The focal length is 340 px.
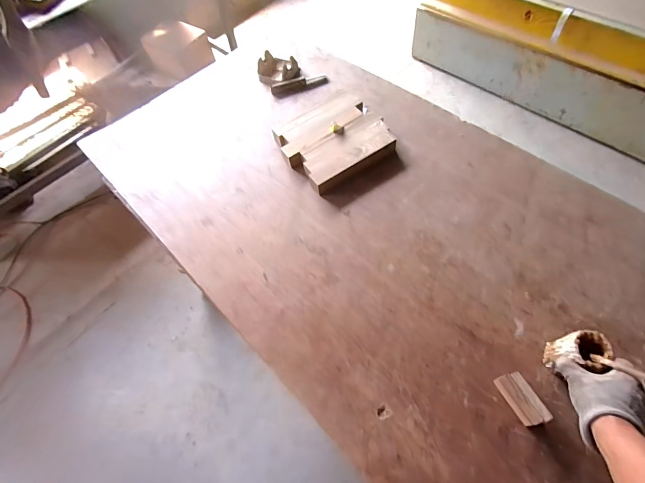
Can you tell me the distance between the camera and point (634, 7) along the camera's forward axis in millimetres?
1582

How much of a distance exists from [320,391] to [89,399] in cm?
123.8

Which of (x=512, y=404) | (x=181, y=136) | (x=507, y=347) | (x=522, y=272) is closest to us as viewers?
(x=512, y=404)

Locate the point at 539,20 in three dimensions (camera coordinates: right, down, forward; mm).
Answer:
(1022, -1043, 1614)

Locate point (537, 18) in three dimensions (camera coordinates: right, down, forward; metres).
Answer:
(1.015, -1.054, 1.616)

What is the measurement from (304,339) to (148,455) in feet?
3.313

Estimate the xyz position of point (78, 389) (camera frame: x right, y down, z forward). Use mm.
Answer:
(-1000, 607, 1407)

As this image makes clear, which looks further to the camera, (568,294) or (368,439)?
(568,294)

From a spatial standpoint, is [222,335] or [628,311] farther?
[222,335]

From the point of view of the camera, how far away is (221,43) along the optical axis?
2254mm

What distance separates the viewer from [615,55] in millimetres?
1550

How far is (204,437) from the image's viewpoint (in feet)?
4.231

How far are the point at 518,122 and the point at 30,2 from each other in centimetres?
244.3

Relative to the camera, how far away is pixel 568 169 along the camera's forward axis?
190.8 cm

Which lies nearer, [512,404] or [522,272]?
[512,404]

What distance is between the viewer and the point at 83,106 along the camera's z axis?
2.124 metres

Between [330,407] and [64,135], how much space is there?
2.275 m

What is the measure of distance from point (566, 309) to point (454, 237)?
25.8 cm

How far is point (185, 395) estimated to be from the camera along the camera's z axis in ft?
4.437

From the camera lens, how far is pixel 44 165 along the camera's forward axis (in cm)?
196.2

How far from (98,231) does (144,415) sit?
0.940 meters

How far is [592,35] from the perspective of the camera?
152.5cm

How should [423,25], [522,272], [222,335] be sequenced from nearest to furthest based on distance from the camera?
[522,272] < [222,335] < [423,25]
